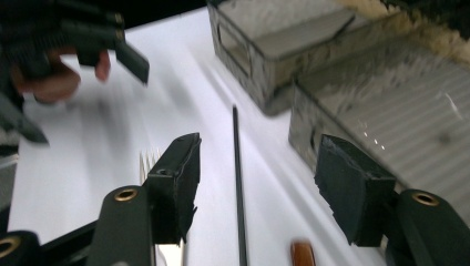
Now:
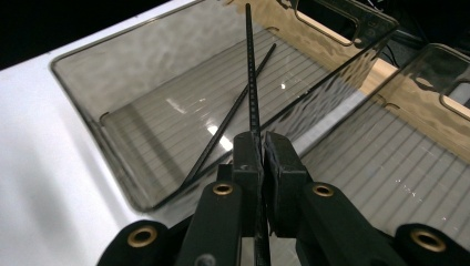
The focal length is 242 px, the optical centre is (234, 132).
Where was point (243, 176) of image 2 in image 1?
on the gripper
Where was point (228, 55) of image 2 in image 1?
[314, 23]
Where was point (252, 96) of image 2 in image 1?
moved
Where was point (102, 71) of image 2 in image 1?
[228, 14]
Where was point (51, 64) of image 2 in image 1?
out of view
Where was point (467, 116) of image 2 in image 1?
out of view
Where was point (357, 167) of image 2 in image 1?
[421, 97]
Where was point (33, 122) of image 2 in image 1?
[171, 52]
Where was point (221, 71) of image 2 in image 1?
[307, 32]
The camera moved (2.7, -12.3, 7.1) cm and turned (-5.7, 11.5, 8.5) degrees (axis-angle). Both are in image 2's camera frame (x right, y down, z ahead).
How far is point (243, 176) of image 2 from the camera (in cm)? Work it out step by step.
In image 1: it moves with the camera, so can't triangulate
Depth by eye ~ 7.1 cm
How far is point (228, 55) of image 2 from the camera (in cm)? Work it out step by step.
In image 1: (314, 23)
Lens distortion: small
Without the rotation = (314, 23) rotated by (5.7, -11.5, -8.5) degrees = (247, -10)
Disparity in y = -10 - 55 = -65 px
Pixels from centre = -10 - 132 = -142 px
Depth = (focal length * move down - pixels from centre * move ahead) / disparity = (242 * (-12.3) - (-142) * 7.1) / (-65) = (-2976.6 - (-1008.2)) / (-65) = -1968.4 / (-65) = 30.3 cm
